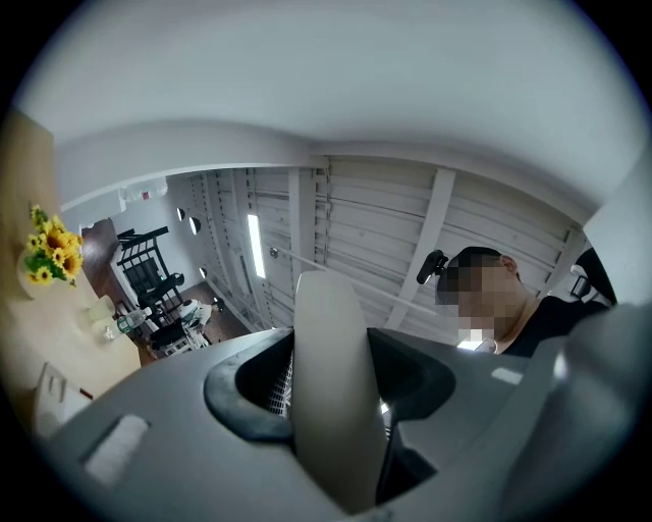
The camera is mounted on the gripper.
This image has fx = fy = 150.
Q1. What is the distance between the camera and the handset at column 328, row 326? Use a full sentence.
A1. Relative to the camera, the handset at column 328, row 326 sits at a depth of 9.0 centimeters.

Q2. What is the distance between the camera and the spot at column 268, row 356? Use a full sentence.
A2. Relative to the camera, the spot at column 268, row 356 sits at a depth of 6.4 centimeters.

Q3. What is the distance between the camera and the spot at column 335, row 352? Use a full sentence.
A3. Relative to the camera, the spot at column 335, row 352 sits at a depth of 8.0 centimeters.

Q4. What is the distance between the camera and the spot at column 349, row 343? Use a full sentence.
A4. Relative to the camera, the spot at column 349, row 343 sits at a depth of 8.4 centimeters.

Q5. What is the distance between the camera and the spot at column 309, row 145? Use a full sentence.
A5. Relative to the camera, the spot at column 309, row 145 sits at a depth of 141.3 centimeters.

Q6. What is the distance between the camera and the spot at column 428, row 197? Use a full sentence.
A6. Relative to the camera, the spot at column 428, row 197 sits at a depth of 141.1 centimeters.

